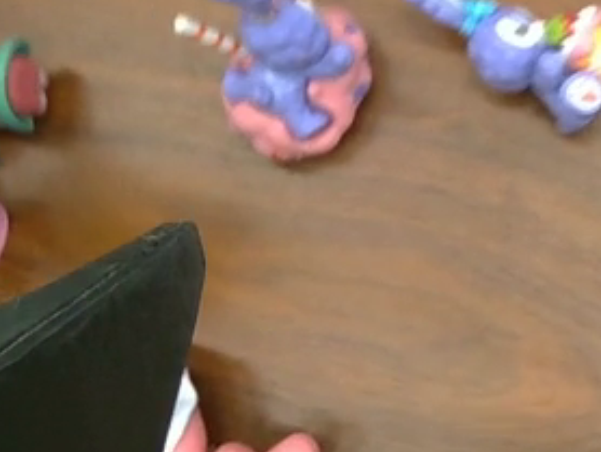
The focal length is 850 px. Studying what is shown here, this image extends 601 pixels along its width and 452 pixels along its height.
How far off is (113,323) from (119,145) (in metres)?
0.258

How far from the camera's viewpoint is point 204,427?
317mm

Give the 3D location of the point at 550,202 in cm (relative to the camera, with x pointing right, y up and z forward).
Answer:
(9.5, 0.9, 31.7)

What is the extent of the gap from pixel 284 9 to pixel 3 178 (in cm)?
15.4

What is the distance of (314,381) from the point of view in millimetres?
335

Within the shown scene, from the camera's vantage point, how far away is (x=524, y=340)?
0.315 m

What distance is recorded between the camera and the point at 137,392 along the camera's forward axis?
12.8 cm

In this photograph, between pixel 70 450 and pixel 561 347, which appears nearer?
pixel 70 450

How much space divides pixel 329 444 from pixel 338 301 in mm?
53

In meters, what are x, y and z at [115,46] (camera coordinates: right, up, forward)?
(-0.078, 0.077, 0.375)

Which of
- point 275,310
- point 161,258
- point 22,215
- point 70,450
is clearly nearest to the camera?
point 70,450

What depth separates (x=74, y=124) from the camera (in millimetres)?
375

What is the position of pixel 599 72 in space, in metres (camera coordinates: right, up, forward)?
(0.104, 0.053, 0.282)

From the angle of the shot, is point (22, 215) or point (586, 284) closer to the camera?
point (586, 284)

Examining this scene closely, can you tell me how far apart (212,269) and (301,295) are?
3.8 cm

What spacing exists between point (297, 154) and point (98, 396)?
22.3 centimetres

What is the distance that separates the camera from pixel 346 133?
1.123 feet

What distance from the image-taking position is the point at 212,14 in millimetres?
365

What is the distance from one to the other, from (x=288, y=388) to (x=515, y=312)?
0.299 ft

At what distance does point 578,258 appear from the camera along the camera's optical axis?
0.312 metres

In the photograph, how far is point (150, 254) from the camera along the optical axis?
0.132m

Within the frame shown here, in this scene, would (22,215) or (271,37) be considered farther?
(22,215)

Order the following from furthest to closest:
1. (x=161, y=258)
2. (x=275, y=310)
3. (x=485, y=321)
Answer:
(x=275, y=310)
(x=485, y=321)
(x=161, y=258)
